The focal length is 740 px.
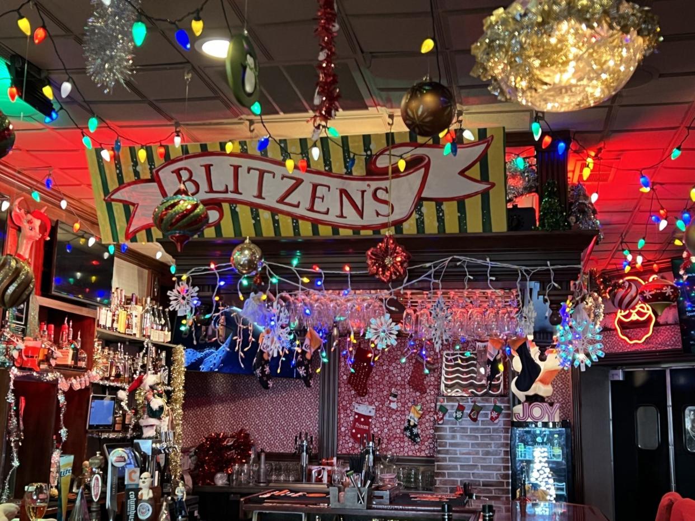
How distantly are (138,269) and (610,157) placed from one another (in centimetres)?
522

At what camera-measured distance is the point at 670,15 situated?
3648 millimetres

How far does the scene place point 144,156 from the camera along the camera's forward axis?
17.0 feet

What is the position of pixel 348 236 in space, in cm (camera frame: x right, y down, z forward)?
(1, -17, 512)

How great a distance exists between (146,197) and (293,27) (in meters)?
1.98

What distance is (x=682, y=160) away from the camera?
5668 mm

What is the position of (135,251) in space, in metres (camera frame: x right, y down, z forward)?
(-2.32, -0.10, 8.16)

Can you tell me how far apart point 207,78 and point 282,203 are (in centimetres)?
103

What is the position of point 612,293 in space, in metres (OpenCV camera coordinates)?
(2.92, 0.37, 8.20)

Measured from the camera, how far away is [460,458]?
8.66 metres

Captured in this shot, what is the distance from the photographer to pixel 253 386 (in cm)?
941

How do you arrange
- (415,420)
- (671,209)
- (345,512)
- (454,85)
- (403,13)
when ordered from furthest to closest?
1. (415,420)
2. (671,209)
3. (345,512)
4. (454,85)
5. (403,13)

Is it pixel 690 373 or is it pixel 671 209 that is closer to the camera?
pixel 671 209

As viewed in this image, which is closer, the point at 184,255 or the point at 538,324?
the point at 184,255

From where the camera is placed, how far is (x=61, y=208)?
6867 millimetres

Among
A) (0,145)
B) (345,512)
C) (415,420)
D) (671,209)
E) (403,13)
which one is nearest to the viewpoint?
(0,145)

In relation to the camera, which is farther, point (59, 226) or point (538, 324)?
point (538, 324)

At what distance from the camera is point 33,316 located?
19.9 ft

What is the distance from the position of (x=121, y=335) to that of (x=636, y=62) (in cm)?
644

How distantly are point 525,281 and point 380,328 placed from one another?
1058 mm

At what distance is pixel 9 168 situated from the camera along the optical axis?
5996 mm

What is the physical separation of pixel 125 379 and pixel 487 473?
13.8 feet

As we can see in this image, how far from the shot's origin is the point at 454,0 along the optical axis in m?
3.60
